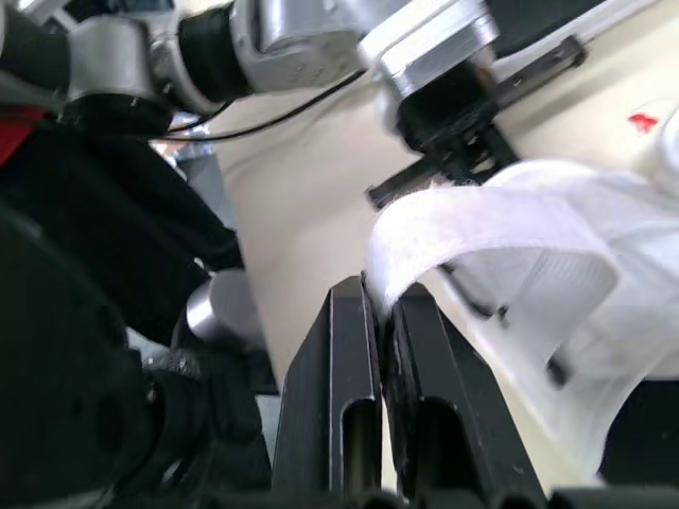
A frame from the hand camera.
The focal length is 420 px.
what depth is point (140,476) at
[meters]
Looking through the camera, point (140,476) is about 0.275 m away.
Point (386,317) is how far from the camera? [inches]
The distance between the lens and point (386,317) is 3.1 in.
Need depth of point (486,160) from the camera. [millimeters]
The z-distance from the camera to point (486,160) is 207 mm.
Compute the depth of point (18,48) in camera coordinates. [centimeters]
In this image, the depth of point (18,48) is roughly 23.2 cm.
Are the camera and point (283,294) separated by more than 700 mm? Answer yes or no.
No
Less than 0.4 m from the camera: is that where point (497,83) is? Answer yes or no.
Yes
